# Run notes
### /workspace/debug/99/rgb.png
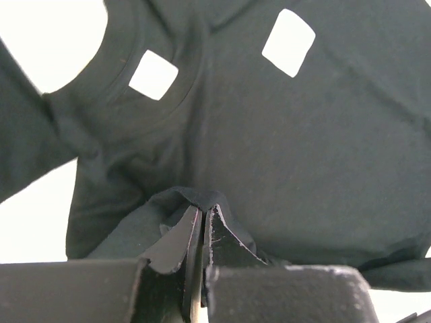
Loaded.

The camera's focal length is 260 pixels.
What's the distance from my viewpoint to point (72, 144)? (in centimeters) 20.0 cm
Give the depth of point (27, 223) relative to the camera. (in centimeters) 21.8 cm
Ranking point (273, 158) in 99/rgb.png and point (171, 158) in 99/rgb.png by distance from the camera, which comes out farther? point (273, 158) in 99/rgb.png
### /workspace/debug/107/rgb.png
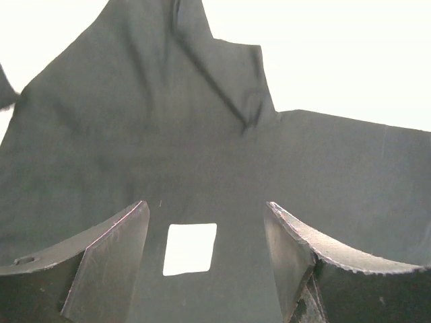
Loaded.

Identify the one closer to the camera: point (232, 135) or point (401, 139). point (232, 135)
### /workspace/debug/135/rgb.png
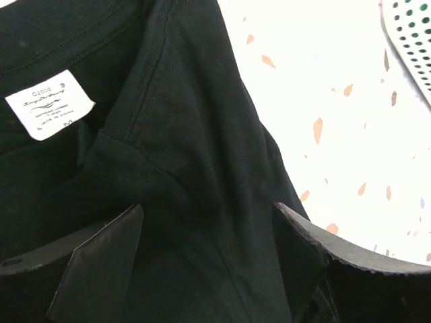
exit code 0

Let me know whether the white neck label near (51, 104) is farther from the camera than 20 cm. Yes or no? no
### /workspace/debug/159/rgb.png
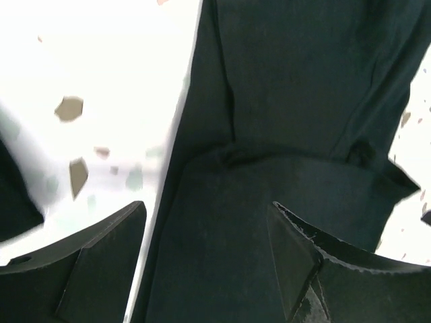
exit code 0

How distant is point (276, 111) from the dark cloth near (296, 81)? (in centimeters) 3.3 cm
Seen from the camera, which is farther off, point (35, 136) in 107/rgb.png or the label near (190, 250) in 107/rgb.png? the label near (190, 250) in 107/rgb.png
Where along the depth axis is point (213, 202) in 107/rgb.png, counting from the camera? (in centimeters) 26.4 cm
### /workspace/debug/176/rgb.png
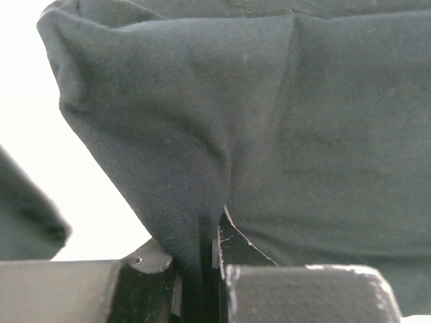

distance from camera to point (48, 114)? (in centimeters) 17.4 cm
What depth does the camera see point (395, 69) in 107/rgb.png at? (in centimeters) 33.4 cm
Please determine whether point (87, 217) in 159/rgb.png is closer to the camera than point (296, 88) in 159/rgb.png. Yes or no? yes
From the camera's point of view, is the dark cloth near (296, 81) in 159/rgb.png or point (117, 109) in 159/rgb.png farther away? the dark cloth near (296, 81) in 159/rgb.png
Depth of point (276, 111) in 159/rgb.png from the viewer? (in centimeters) 22.7 cm
